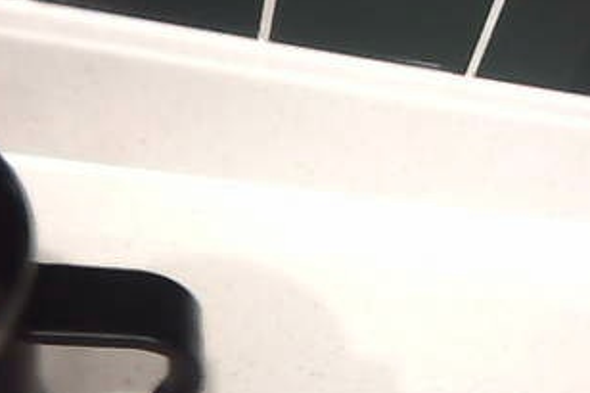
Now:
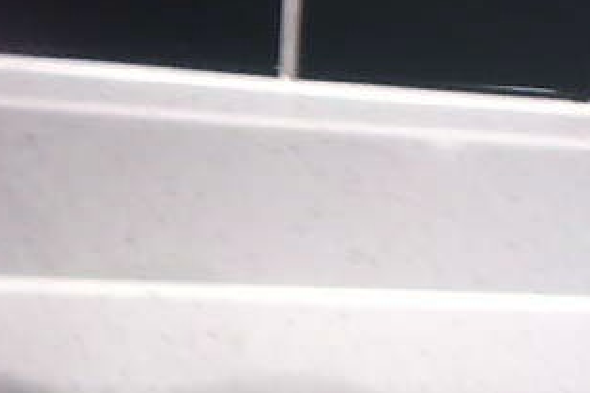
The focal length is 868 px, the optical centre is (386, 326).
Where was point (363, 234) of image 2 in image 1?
[305, 152]
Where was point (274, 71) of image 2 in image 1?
[255, 35]
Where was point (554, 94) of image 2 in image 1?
[440, 68]
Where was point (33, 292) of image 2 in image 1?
[73, 172]
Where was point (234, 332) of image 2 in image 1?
[213, 212]
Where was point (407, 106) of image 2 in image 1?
[342, 67]
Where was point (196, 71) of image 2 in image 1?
[201, 31]
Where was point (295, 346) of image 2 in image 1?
[255, 224]
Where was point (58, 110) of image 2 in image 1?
[109, 50]
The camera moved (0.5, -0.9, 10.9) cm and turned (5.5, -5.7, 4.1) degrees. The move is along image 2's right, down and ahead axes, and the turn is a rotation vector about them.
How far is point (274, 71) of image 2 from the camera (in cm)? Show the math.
In image 1: (255, 35)
Lens distortion: small
With the camera's turn undone = (255, 35) rotated by (-5.5, 5.7, -4.1) degrees = (328, 134)
Disparity in y = 134 - 71 = 63 px
Pixels from centre = 134 - 326 = -192 px
Depth = (focal length * move down - pixels from centre * move ahead) / disparity = (868 * (-0.9) - (-192) * 10.9) / 63 = (-781.2 - (-2092.8)) / 63 = 1311.6 / 63 = 20.8 cm
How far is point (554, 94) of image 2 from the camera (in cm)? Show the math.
In image 1: (440, 68)
Lens distortion: small
With the camera's turn undone = (440, 68) rotated by (-5.5, 5.7, -4.1) degrees = (510, 148)
Disparity in y = 148 - 94 = 54 px
Pixels from centre = 148 - 326 = -178 px
Depth = (focal length * move down - pixels from centre * move ahead) / disparity = (868 * (-0.9) - (-178) * 10.9) / 54 = (-781.2 - (-1940.2)) / 54 = 1159 / 54 = 21.5 cm
